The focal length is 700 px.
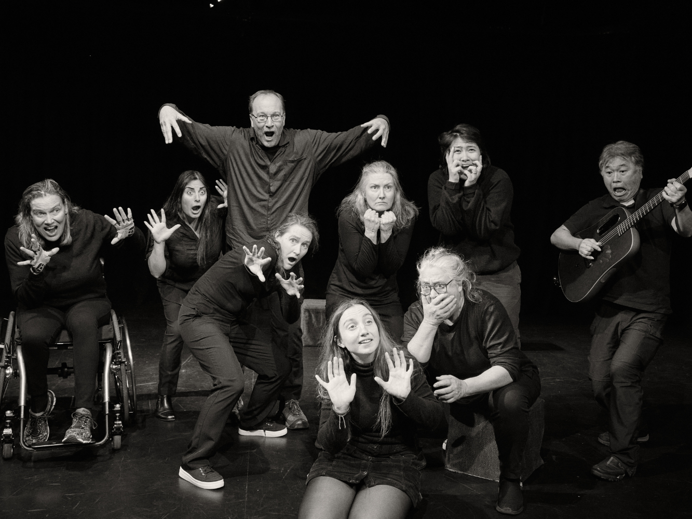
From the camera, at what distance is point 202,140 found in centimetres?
381

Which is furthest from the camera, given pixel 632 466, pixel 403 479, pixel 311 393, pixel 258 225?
pixel 311 393

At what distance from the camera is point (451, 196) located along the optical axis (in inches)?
133

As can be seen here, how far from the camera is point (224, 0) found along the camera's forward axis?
6300 mm

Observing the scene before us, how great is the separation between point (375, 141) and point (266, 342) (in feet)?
4.15

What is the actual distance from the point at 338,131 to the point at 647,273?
13.9 ft

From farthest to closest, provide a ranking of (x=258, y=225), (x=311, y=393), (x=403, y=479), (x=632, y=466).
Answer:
(x=311, y=393), (x=258, y=225), (x=632, y=466), (x=403, y=479)

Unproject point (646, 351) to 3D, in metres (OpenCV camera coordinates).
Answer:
(1.36, 0.42, 3.19)

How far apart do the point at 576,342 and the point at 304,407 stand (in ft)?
9.00

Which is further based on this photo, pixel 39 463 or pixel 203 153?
pixel 203 153

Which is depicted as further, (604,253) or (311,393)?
(311,393)

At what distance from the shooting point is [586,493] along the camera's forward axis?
9.73 feet

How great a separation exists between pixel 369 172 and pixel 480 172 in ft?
1.79

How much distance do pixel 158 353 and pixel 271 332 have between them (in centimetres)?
186

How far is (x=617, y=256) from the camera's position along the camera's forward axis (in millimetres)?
3314

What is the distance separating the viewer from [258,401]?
3.51m

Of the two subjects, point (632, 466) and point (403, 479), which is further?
point (632, 466)

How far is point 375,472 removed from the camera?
8.34ft

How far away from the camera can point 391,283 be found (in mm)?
3563

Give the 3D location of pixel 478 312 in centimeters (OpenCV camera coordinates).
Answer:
(55, 22, 289)

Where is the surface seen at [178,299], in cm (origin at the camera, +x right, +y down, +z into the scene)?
(-94, 22, 392)

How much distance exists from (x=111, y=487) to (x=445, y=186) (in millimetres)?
2030

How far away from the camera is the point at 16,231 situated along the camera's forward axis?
11.4 feet
